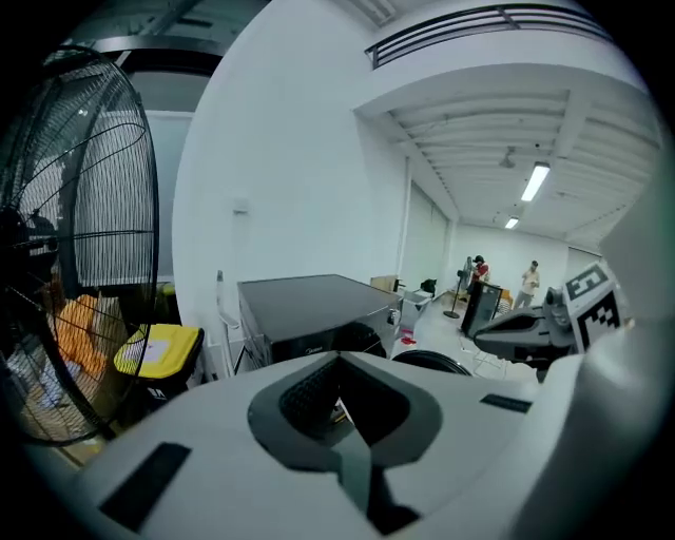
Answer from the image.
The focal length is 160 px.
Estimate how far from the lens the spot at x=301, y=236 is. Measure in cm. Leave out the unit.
113.4
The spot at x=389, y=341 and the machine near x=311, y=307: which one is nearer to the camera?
machine near x=311, y=307
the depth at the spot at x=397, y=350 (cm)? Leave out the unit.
112.8
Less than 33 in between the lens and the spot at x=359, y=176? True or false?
False.
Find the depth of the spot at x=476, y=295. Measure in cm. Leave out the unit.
240.6
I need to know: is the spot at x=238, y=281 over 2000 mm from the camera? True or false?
False.
